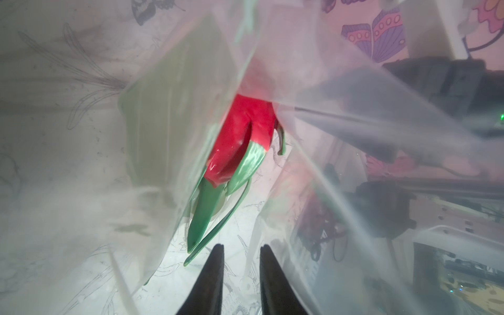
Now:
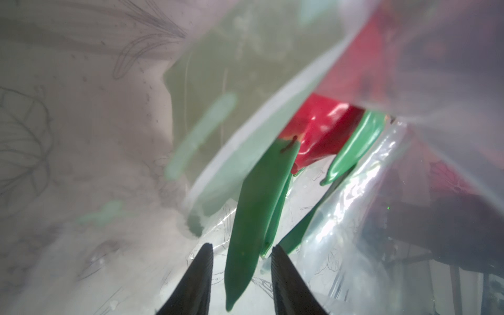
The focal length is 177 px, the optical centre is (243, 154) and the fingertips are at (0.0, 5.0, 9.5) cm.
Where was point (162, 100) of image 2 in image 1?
[110, 140]
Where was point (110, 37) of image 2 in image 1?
[62, 98]
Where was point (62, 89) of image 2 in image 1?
[25, 144]
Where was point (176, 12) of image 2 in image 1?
[117, 70]
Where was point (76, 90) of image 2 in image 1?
[37, 142]
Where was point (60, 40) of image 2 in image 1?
[21, 108]
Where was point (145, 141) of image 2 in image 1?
[97, 173]
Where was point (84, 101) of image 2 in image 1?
[44, 150]
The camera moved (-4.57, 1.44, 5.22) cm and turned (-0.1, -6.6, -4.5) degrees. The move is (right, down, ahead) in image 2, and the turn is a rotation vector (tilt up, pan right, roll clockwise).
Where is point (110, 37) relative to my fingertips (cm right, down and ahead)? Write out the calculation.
In image 1: (62, 98)
Lens distortion: small
With the camera's turn undone = (62, 98) rotated by (0.1, 6.6, 4.5) degrees = (104, 91)
Parallax in y = 91 − 37 = 54 px
Pixels from centre = 91 − 154 = -63 px
Depth = (focal length × move down − pixels from centre × move ahead) ÷ parallax = (177 × 1.44 − (-63) × 5.22) ÷ 54 = (254.88 − (-328.86)) ÷ 54 = 583.74 ÷ 54 = 10.8 cm
Right of the camera ≈ -8.1 cm
Down from the camera ≈ -6.7 cm
From the fingertips = (right, down, depth) − fingertips = (-8.1, -6.7, 10.8) − (0.0, 5.0, 9.5) = (-8.1, -11.7, 1.3) cm
Between the fingers? no
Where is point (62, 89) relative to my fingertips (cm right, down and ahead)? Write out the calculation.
In image 1: (25, 144)
Lens distortion: small, but non-square pixels can throw off triangulation
Depth by eye ≈ 9.9 cm
Right of the camera ≈ -10.2 cm
Down from the camera ≈ -3.4 cm
From the fingertips = (right, down, depth) − fingertips = (-10.2, -3.4, 9.9) − (0.0, 5.0, 9.5) = (-10.2, -8.4, 0.4) cm
Between the fingers? no
